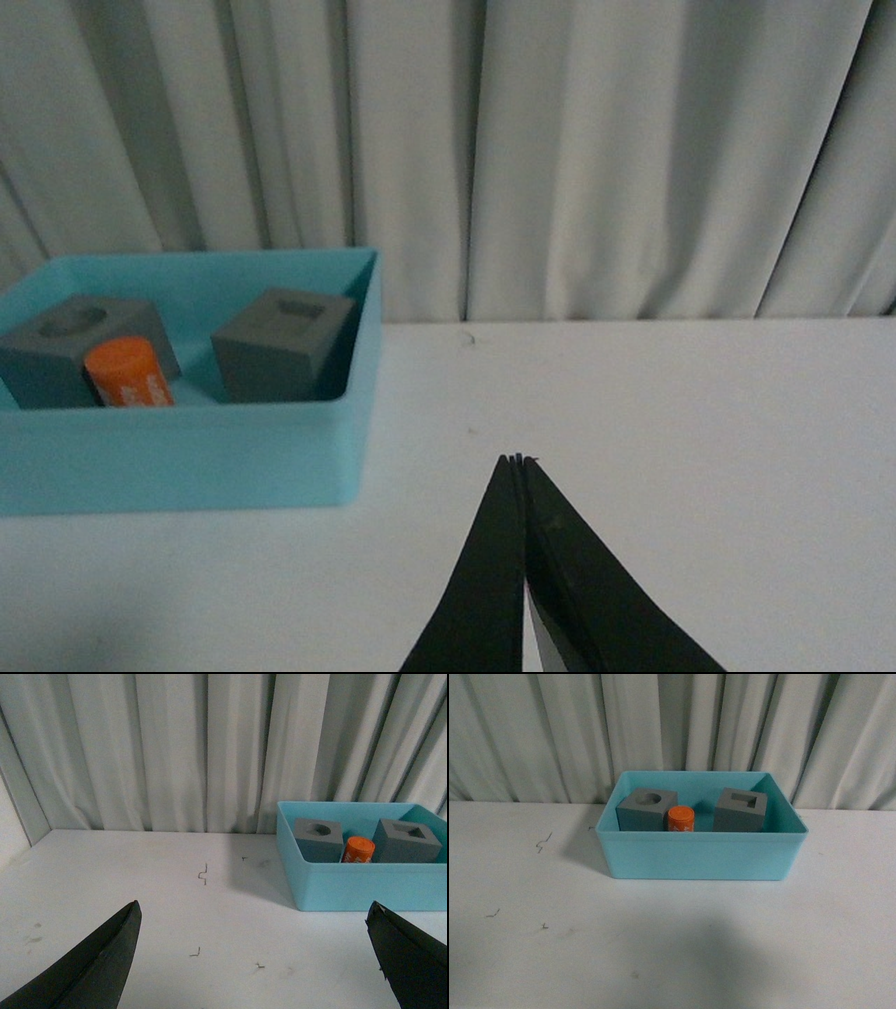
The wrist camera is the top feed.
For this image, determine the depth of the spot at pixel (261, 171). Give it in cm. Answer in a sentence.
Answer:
From the lens, the spot at pixel (261, 171) is about 51.1 cm away.
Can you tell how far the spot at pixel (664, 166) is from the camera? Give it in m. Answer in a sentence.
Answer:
The spot at pixel (664, 166) has a depth from the camera of 0.533 m.
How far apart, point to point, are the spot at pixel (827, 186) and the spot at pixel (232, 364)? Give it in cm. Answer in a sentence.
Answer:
Between the spot at pixel (827, 186) and the spot at pixel (232, 364), the distance is 56.6 cm.
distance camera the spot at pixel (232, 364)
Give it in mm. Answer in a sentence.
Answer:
From where the picture was taken, the spot at pixel (232, 364) is about 449 mm away.
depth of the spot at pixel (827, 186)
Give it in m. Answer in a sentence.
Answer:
The z-distance from the camera to the spot at pixel (827, 186) is 0.527 m.
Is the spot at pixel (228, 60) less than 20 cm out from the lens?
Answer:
No.
